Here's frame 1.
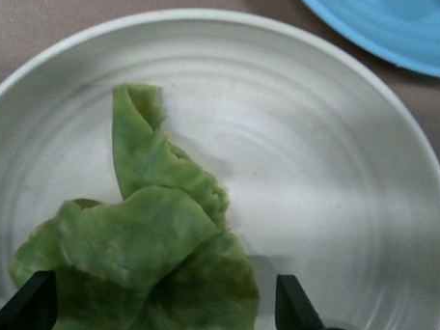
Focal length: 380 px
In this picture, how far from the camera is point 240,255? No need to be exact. 6 in
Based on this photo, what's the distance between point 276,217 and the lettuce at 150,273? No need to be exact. 2 in
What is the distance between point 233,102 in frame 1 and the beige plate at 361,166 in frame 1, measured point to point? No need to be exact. 2 in
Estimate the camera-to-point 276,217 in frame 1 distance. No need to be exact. 6 in
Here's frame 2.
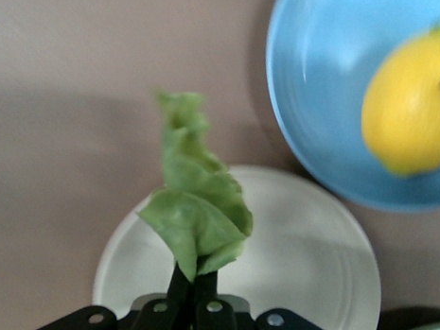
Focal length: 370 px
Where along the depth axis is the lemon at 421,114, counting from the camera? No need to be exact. 8 in
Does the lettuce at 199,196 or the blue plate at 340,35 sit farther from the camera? the blue plate
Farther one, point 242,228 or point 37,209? point 37,209
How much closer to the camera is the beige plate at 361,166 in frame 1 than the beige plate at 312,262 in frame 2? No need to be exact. 5 in
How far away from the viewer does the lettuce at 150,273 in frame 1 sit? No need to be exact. 6 in
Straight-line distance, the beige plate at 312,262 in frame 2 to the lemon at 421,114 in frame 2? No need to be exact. 5 in
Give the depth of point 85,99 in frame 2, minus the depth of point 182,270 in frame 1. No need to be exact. 4 in
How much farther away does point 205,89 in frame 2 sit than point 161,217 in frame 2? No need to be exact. 4 in
